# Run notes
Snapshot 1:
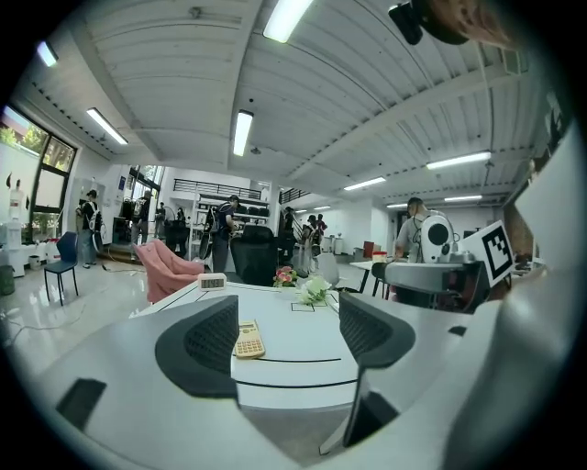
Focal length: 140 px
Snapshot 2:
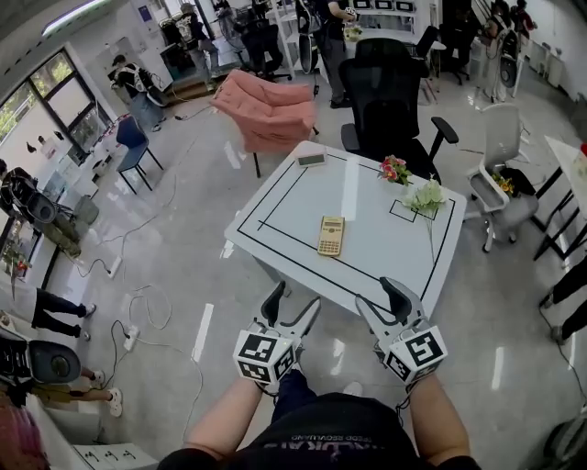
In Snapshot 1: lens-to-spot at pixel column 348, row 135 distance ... 2.0 m
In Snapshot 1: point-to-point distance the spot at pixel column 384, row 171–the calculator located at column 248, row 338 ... 4.2 m
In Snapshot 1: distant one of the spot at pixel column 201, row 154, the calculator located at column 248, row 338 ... The spot at pixel column 201, row 154
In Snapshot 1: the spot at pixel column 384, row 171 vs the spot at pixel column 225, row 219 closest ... The spot at pixel column 225, row 219
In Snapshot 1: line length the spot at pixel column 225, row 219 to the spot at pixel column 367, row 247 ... 4.7 m
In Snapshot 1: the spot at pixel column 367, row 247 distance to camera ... 4.7 m
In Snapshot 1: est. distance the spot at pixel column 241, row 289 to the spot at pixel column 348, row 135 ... 2.7 m
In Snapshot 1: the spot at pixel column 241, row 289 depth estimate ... 0.7 m
